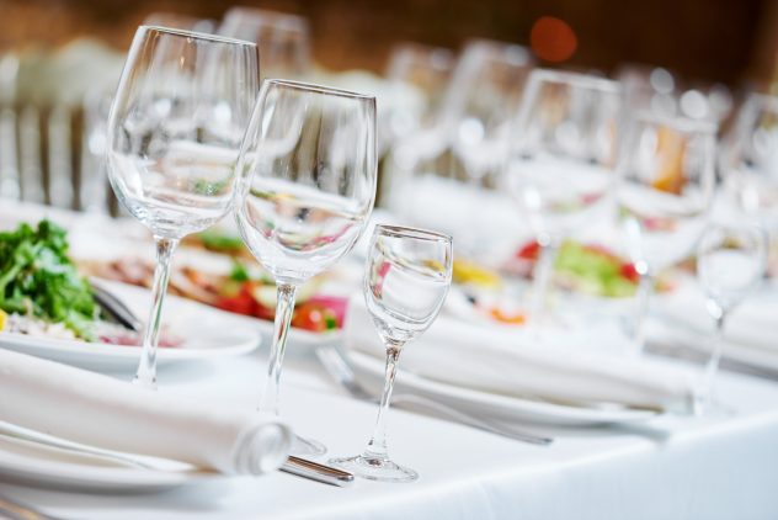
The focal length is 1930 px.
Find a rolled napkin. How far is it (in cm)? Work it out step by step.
Position in the image: (527, 364)
Edges: (345, 334), (692, 393)
Size in the image = sqrt((692 - 345)^2 + (393 - 334)^2) = 352 px
True size: about 23.4 cm
Distance from the camera = focal length * true size / size in the image = 1930 * 23.4 / 352 = 128.3 cm
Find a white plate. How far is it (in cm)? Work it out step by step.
Position in the image: (496, 401)
Edges: (356, 371), (656, 415)
Size in the image = sqrt((656 - 356)^2 + (415 - 371)^2) = 303 px
True size: about 19.6 cm
Distance from the camera = focal length * true size / size in the image = 1930 * 19.6 / 303 = 124.8 cm
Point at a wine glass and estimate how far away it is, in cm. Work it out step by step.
Position in the image: (302, 195)
Edges: (294, 450), (316, 88)
Size in the image = sqrt((316 - 294)^2 + (450 - 88)^2) = 363 px
True size: about 19.8 cm
Distance from the camera = focal length * true size / size in the image = 1930 * 19.8 / 363 = 105.3 cm
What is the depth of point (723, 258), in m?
1.441
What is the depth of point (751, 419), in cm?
135.8
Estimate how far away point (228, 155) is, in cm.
108.7
